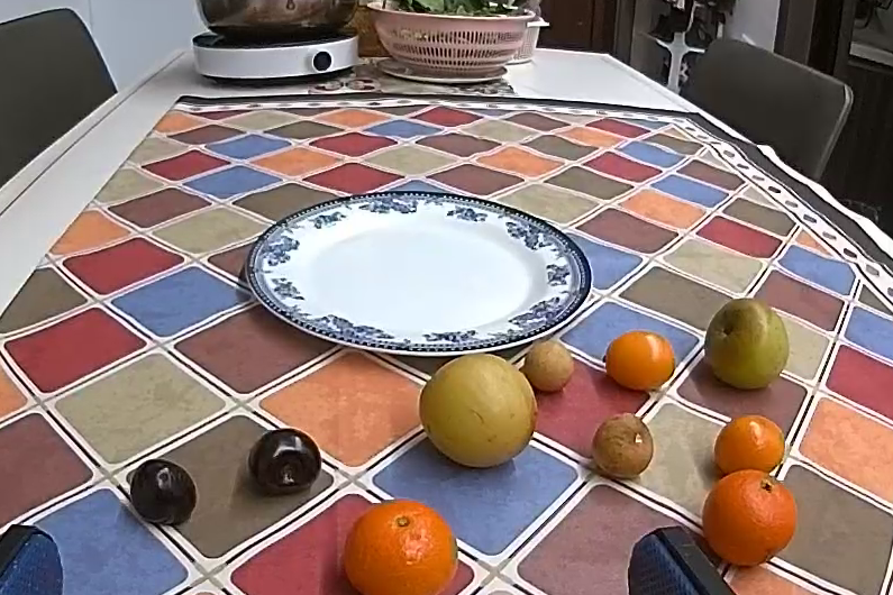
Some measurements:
the blue-rimmed white plate at 386,269 is the destination; in depth from the camera, the orange at 399,558 goes farther
Pushing the big yellow fruit at 480,406 to the blue-rimmed white plate at 386,269 moves it, in depth from the camera, farther
For the blue-rimmed white plate at 386,269 versus the orange at 399,558 in the camera frame, the vertical direction is up.
Looking at the image, the big yellow fruit at 480,406 is positioned relative to the blue-rimmed white plate at 386,269 in this vertical direction: down.
